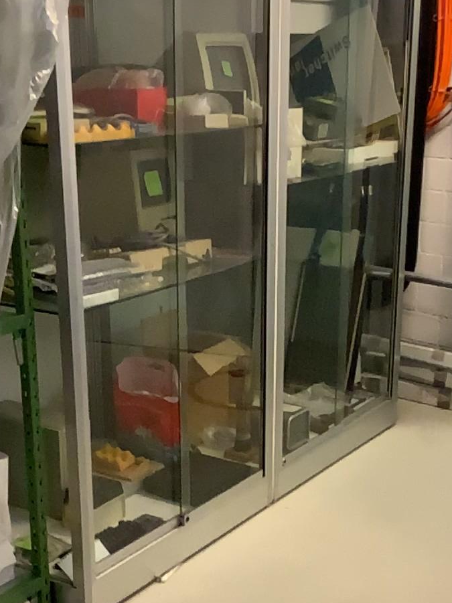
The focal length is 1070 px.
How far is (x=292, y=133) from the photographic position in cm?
352

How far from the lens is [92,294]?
299 cm

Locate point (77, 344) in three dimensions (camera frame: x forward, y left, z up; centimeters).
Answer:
(290, 40, -12)

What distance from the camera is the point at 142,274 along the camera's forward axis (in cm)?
315

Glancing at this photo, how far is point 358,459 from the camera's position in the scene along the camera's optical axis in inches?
162

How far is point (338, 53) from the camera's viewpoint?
4263 millimetres

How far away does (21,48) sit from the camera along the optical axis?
8.21ft

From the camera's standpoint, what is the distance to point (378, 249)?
15.3ft

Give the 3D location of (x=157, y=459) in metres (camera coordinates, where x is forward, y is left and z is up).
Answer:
(3.66, 0.24, -0.55)

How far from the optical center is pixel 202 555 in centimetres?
331

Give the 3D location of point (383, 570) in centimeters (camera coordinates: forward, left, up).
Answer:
(323, -49, -83)

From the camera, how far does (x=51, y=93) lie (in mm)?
2694
